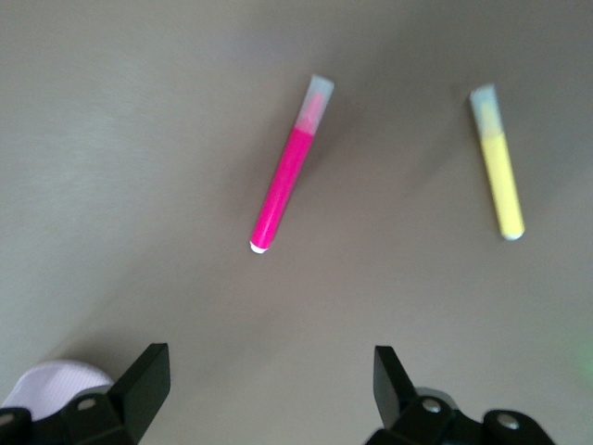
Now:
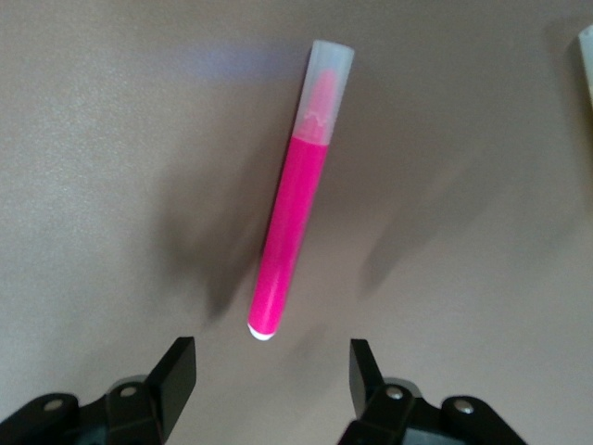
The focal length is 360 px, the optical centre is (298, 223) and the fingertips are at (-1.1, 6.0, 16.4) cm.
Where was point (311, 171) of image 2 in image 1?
[302, 148]
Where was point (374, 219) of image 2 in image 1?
[338, 186]
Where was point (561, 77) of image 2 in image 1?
[460, 117]
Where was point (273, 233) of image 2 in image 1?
[275, 183]
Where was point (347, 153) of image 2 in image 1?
[325, 141]
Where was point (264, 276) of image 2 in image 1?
[265, 211]
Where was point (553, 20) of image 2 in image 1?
[456, 82]
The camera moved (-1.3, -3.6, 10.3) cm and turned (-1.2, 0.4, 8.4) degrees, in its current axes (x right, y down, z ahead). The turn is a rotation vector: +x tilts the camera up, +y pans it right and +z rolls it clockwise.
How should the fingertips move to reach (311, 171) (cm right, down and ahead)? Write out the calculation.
In image 1: (302, 148)
Lens distortion: small, but there's too little parallax to triangulate reliably
Depth by eye ≈ 14.6 cm
Right of the camera = (x - centre x) × depth / focal length = (311 - 298) × 14.6 / 360 = 0.5 cm
Down from the camera = (y - centre y) × depth / focal length = (171 - 223) × 14.6 / 360 = -2.1 cm
From the fingertips = (right, down, depth) - fingertips = (0.5, -2.1, 14.6) - (-1.1, 6.0, 16.4) = (1.6, -8.1, -1.8) cm
Between the fingers? no
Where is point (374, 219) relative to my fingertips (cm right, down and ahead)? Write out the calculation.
In image 1: (338, 186)
Lens distortion: small
Corrected for the turn = (338, 186) rotated by (1.2, -0.4, -8.4) degrees = (329, 173)
Disparity in y = 173 - 219 = -46 px
Pixels from centre = 173 - 223 = -50 px
Depth = (focal length × move down - pixels from centre × move ahead) / disparity = (360 × (-3.6) - (-50) × 10.3) / (-46) = (-1296 - (-515)) / (-46) = -781 / (-46) = 17.0 cm
Right of the camera = (x - centre x) × depth / focal length = (374 - 298) × 17.0 / 360 = 3.6 cm
Down from the camera = (y - centre y) × depth / focal length = (219 - 223) × 17.0 / 360 = -0.2 cm
From the fingertips = (right, down, depth) - fingertips = (3.6, -0.2, 17.0) - (-1.1, 6.0, 16.4) = (4.7, -6.2, 0.6) cm
Between the fingers? no
